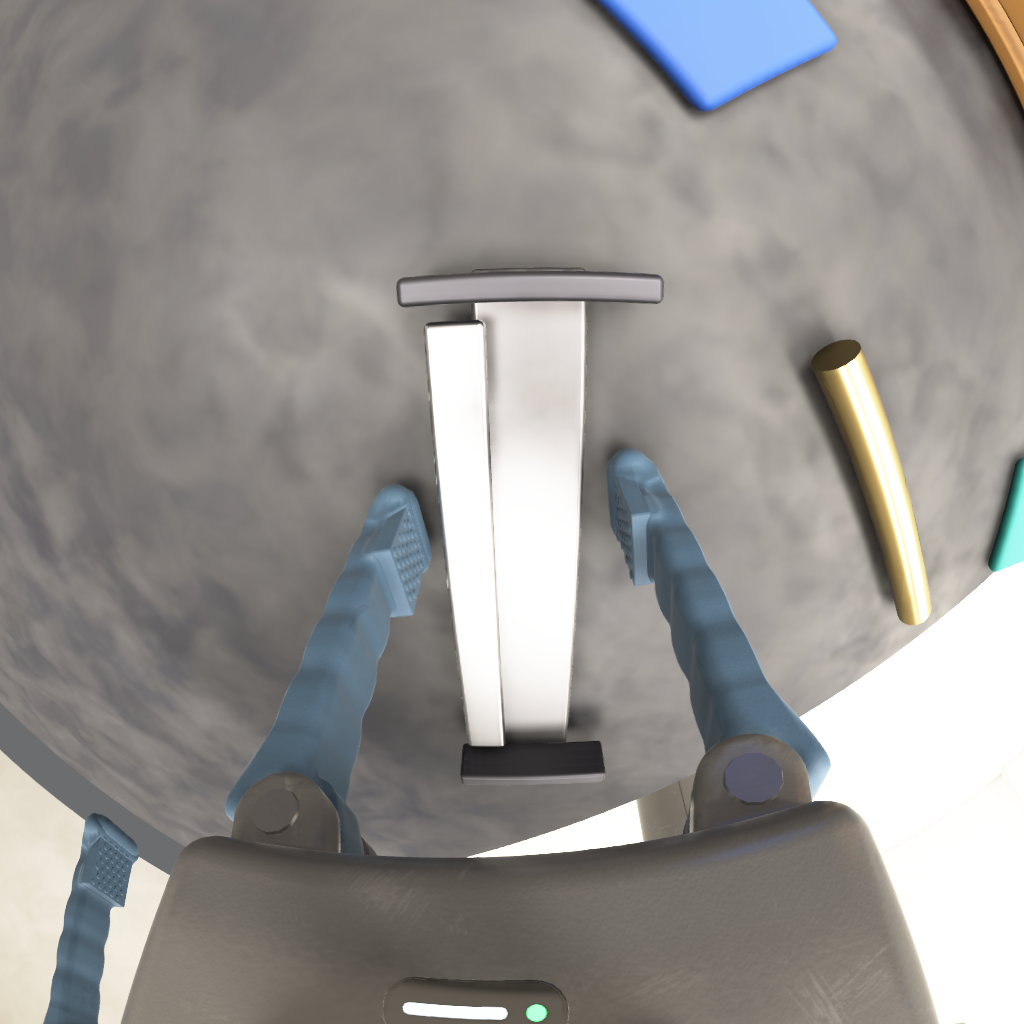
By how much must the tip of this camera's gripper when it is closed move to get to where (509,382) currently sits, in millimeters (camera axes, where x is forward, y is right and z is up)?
(-25, -2, 39)

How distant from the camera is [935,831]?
2428 millimetres

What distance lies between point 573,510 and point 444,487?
1.78 inches

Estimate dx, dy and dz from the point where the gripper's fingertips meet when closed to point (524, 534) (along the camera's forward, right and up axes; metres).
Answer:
(0.000, 0.003, -0.009)

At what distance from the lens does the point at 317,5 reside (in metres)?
0.10

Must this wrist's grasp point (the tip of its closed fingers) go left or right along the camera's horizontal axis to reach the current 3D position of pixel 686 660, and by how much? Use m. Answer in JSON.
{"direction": "right", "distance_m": 0.038}

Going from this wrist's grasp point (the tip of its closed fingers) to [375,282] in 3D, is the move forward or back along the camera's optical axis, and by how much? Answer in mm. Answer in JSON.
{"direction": "back", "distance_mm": 33}

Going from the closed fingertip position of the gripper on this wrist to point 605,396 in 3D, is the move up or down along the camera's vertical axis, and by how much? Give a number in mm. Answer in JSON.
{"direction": "up", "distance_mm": 38}

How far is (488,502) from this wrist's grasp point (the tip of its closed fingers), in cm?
1.7

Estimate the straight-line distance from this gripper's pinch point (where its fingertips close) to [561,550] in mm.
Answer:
22

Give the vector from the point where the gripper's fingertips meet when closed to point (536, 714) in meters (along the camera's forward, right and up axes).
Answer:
(0.046, 0.010, -0.096)

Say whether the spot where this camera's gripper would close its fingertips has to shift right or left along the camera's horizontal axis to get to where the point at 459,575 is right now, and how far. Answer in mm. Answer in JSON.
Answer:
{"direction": "left", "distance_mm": 20}

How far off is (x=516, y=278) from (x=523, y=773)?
208 mm

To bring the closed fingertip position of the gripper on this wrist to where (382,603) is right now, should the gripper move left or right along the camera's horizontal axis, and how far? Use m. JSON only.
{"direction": "left", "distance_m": 0.039}

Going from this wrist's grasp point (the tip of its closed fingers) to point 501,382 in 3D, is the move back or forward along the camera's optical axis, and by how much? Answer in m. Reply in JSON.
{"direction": "back", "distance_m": 0.025}

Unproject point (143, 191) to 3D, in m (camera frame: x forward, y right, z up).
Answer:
(0.121, -0.134, 0.117)

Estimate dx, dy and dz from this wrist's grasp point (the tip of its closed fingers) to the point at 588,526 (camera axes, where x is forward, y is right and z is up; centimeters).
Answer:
(0.8, 2.7, -0.6)

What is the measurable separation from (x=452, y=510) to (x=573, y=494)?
0.04 meters

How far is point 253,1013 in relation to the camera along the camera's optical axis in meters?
0.03

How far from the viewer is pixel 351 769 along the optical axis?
3.86 inches
